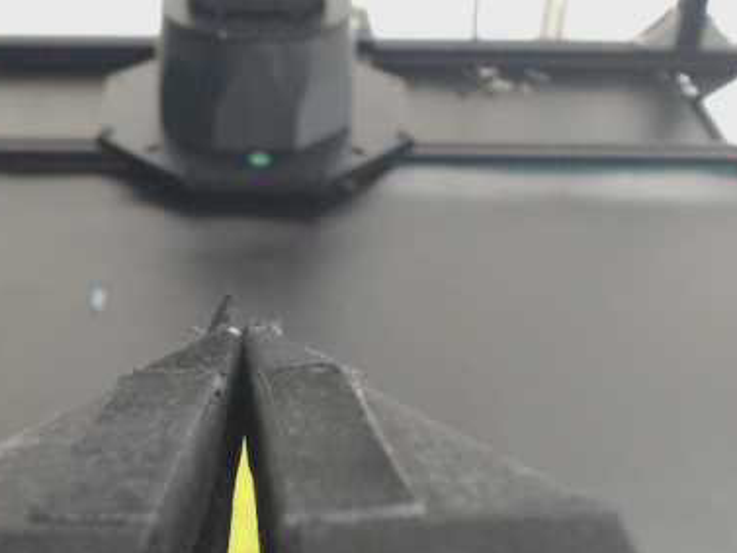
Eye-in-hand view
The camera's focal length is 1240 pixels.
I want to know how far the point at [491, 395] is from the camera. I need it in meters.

Somewhere near 0.626 meters.

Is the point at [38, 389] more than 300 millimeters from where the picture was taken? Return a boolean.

true

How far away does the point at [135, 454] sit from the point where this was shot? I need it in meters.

Somewhere near 0.118 meters.

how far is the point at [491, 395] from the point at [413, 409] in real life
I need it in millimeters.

approx 507 millimeters

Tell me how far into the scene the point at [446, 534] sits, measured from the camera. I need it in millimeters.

The depth is 94 millimeters.

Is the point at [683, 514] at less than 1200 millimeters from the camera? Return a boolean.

true

